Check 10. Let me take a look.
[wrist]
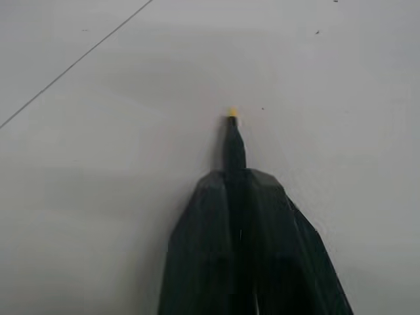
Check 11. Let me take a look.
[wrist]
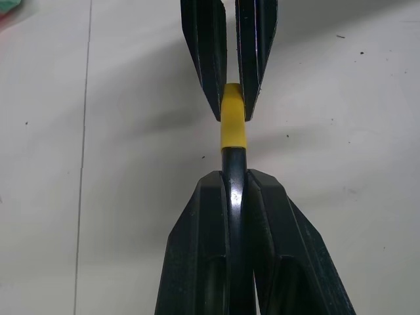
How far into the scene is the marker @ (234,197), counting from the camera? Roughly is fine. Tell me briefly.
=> Along the camera's viewing axis, the marker @ (234,197) is 9cm out.
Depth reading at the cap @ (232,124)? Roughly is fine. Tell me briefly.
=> The range from the camera to the cap @ (232,124) is 10cm.
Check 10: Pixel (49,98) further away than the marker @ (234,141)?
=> yes
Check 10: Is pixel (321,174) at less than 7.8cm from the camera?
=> no
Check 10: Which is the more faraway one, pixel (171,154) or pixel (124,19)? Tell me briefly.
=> Comparing pixel (124,19) and pixel (171,154), the more distant object is pixel (124,19).
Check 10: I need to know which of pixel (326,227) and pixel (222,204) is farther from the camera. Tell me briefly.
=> Measured from the camera, the farther of pixel (326,227) and pixel (222,204) is pixel (326,227).
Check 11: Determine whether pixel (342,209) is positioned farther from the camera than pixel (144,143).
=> no
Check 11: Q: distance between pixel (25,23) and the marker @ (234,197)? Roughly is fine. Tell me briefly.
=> From pixel (25,23) to the marker @ (234,197) it is 42cm.
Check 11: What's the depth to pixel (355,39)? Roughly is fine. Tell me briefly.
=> Looking through the camera, pixel (355,39) is about 17cm away.
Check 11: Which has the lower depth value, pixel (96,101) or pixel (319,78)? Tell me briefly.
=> Comparing pixel (96,101) and pixel (319,78), the smaller distance from the camera belongs to pixel (319,78).
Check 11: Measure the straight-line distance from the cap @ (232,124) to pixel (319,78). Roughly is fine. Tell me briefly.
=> Pixel (319,78) lies at a distance from the cap @ (232,124) of about 10cm.
